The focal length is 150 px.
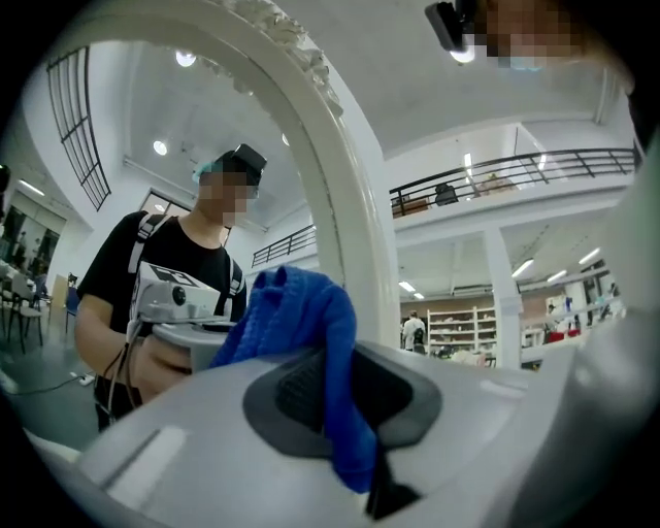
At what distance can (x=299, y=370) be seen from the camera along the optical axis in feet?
0.231

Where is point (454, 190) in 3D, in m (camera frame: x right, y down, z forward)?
(2.128, -1.305, 2.211)

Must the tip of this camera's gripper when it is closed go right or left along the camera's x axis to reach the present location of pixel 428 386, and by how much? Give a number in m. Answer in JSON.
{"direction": "right", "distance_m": 0.029}

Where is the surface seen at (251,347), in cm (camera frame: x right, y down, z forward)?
(-5.8, 5.9, 9.4)

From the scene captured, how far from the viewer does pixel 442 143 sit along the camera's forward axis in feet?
8.926

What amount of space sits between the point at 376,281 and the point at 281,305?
8.3cm

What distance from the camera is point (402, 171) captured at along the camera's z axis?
3.295 meters

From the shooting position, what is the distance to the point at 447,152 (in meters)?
2.708

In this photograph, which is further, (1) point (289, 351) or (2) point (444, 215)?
(2) point (444, 215)

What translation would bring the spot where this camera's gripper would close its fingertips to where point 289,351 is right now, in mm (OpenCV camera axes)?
(-37, 3, -19)

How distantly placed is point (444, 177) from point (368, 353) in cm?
358.8

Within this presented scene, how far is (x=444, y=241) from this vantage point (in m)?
2.064

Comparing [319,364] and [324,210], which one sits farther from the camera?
[324,210]

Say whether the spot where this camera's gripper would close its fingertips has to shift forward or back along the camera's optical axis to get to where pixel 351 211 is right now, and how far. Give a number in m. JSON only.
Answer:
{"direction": "forward", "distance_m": 0.035}

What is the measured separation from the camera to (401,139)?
9.413 feet

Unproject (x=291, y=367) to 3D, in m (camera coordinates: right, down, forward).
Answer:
(-0.021, 0.052, 0.068)

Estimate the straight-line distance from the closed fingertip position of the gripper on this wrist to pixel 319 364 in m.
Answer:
0.030

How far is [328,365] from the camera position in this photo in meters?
0.093

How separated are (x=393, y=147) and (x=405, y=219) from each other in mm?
2204

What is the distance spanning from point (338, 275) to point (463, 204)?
2.622 metres

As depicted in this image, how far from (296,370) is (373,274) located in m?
0.098

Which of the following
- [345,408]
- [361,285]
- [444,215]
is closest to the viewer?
[345,408]

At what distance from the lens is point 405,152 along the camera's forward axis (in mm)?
3157

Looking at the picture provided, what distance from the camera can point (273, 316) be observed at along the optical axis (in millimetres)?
100

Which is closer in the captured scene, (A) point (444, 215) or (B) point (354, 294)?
(B) point (354, 294)

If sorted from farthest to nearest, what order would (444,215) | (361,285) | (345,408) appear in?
(444,215) > (361,285) > (345,408)

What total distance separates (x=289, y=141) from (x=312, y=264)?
134.40 inches
